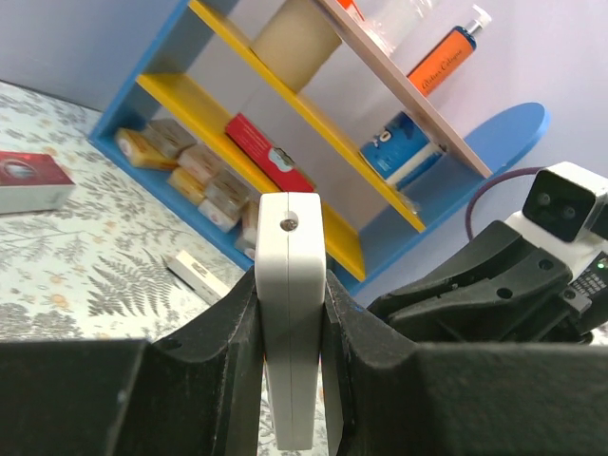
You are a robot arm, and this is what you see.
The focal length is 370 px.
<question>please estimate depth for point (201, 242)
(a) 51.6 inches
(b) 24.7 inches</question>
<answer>(b)</answer>
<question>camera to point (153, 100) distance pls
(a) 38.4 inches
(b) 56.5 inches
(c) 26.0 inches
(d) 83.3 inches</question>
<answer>(c)</answer>
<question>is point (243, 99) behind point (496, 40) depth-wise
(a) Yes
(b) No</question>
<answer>(a)</answer>
